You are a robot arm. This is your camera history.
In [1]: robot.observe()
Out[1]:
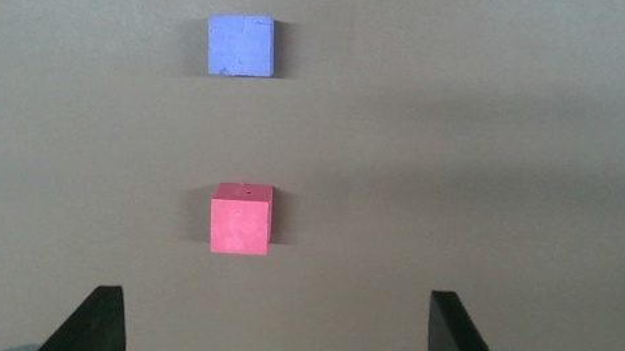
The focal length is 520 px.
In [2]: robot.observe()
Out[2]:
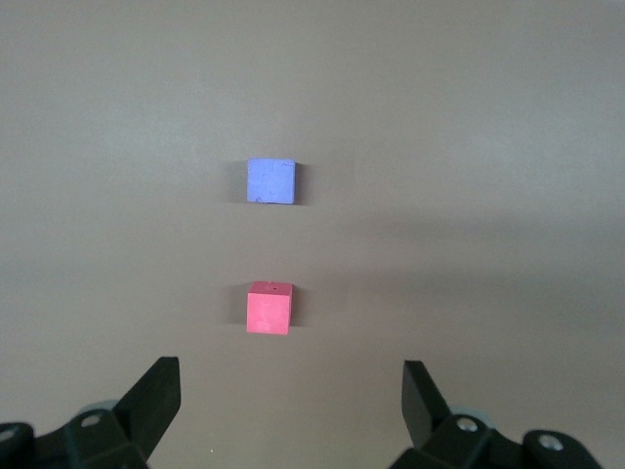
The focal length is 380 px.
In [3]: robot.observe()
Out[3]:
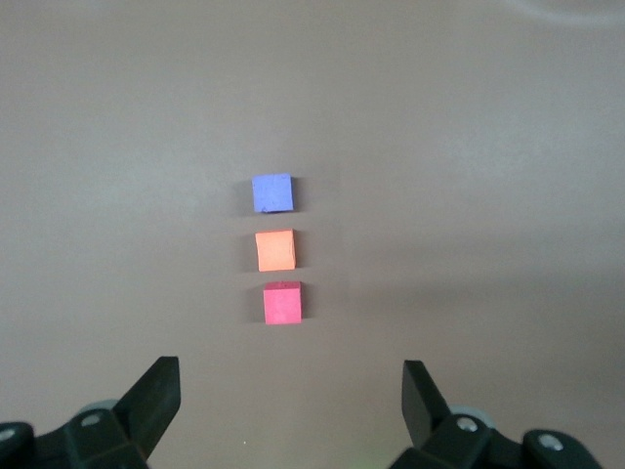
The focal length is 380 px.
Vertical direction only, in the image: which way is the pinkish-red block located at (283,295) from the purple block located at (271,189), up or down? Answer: down
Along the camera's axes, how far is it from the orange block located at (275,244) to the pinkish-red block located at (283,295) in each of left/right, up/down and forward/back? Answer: right by 0.013 meters; down by 0.084 meters; forward by 0.011 meters
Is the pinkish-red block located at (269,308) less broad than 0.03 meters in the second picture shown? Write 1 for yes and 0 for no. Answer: 0
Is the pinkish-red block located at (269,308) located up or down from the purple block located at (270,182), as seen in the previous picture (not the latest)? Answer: down
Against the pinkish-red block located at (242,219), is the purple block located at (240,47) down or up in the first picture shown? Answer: up
